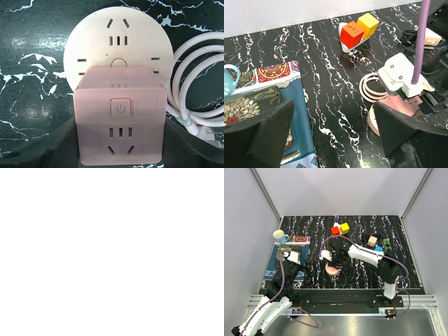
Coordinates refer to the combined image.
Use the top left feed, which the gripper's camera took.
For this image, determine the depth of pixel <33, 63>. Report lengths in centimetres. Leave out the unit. 20.3
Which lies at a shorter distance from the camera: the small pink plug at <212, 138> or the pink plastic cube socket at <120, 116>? pink plastic cube socket
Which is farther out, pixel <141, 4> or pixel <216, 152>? pixel <141, 4>
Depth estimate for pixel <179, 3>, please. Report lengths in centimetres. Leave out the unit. 18.0
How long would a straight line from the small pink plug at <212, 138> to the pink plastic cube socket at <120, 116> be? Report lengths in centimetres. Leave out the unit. 15.9
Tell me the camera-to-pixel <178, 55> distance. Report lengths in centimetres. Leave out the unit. 19.0
